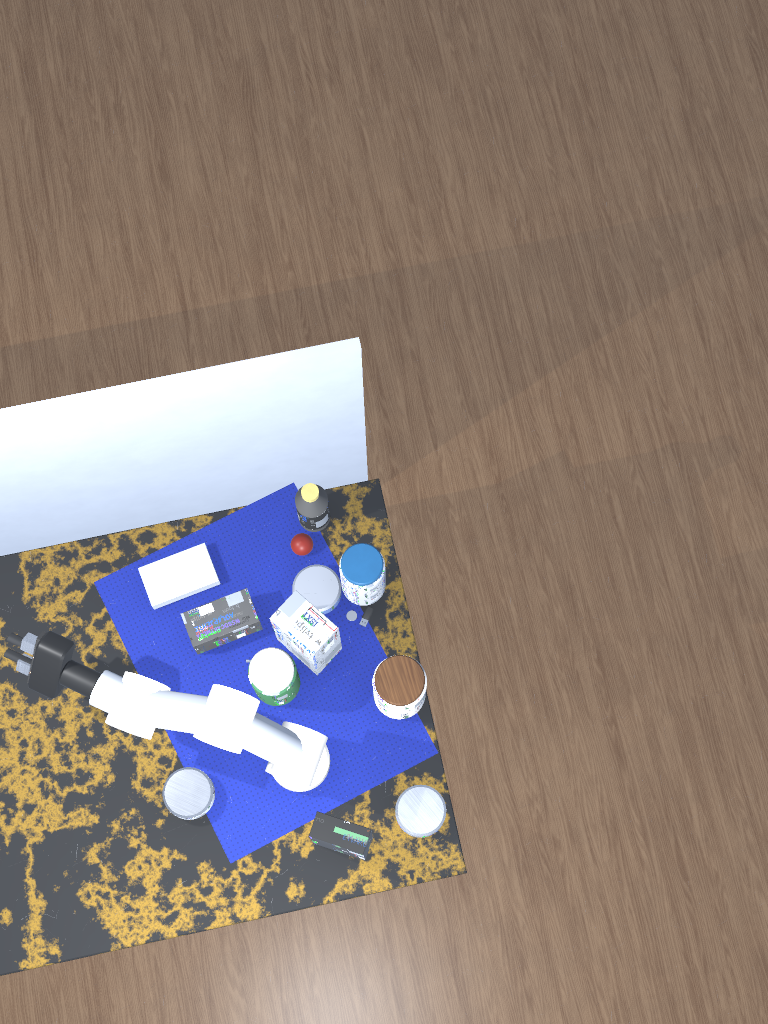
Tell me the distance from the viewpoint to the box located at [306, 632]. [m] Leave out the unit.
2.47
Tell me the distance from the viewpoint to the jar located at [274, 676]. [m] Leave out the unit.
2.50
Tell me the distance from the viewpoint to the spot at [176, 635]. [m] Leave out the unit.
2.65
Tell me the distance from the viewpoint to the ball located at [301, 544]. [m] Leave out the unit.
2.66
Tell me the distance from the viewpoint to the can located at [188, 793]. [m] Leave out the unit.
2.54
Tell me the distance from the viewpoint to the spot at [265, 770]. [m] Leave out the unit.
2.48
